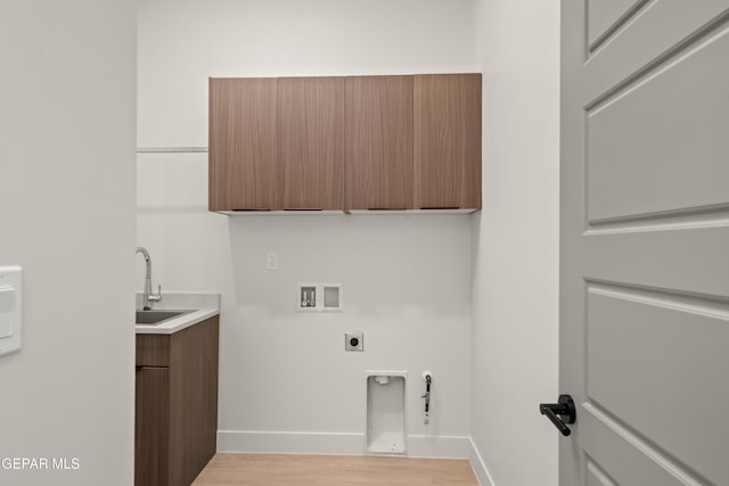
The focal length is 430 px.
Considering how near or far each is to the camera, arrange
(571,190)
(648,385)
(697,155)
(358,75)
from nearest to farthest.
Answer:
(697,155), (648,385), (571,190), (358,75)

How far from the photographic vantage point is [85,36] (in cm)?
75

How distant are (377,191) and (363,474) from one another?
5.37 feet

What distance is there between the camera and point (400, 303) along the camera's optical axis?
2773 millimetres

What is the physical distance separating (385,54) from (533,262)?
1874mm

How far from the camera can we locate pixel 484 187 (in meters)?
2.38

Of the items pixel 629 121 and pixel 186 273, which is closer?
pixel 629 121

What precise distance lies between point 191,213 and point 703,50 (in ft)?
9.00

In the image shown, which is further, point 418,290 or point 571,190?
point 418,290

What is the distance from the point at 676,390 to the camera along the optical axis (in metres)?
0.68

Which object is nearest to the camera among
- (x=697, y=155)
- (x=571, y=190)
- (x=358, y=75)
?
(x=697, y=155)

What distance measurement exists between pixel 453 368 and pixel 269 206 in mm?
1534

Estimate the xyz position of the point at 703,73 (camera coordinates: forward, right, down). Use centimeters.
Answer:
(62, 49, -25)

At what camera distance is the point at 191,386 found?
237 cm

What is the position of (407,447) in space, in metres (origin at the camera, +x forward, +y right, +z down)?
(2.72, 0.27, 1.30)

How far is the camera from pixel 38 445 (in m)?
0.64

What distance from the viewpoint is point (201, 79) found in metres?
2.83

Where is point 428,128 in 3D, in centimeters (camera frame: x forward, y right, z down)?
(246, 37, -66)

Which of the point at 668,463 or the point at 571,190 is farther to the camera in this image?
the point at 571,190

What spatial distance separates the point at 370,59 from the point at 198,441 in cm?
255

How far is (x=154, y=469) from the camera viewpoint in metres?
2.06

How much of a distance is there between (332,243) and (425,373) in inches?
40.4

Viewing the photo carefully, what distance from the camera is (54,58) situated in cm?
67
